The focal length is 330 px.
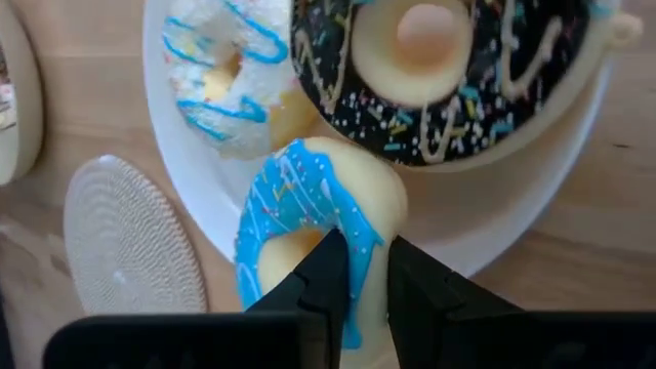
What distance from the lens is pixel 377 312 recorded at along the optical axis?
9.0 centimetres

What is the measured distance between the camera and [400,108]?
0.318 ft

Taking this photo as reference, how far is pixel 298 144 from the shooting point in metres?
0.11

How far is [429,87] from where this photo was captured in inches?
3.69

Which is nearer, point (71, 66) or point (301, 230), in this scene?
point (301, 230)

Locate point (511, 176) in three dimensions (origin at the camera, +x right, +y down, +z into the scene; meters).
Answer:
(0.064, -0.003, 0.119)

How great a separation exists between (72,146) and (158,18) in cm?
18.1

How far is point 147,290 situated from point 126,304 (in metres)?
0.04

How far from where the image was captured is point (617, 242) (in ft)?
0.34

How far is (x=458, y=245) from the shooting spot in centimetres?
13.2

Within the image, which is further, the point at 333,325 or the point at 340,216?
the point at 340,216

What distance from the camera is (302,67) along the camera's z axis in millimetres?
106

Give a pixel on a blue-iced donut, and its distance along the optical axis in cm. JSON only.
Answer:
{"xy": [306, 221], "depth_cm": 11.0}

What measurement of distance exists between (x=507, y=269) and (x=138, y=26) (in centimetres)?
25.1

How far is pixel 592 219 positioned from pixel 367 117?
0.266 ft

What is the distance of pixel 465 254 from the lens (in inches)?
5.13

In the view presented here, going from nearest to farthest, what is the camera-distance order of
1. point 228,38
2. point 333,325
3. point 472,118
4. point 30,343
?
point 333,325, point 472,118, point 228,38, point 30,343

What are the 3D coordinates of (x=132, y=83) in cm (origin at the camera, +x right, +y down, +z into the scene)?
(-13.9, -7.1, 22.9)
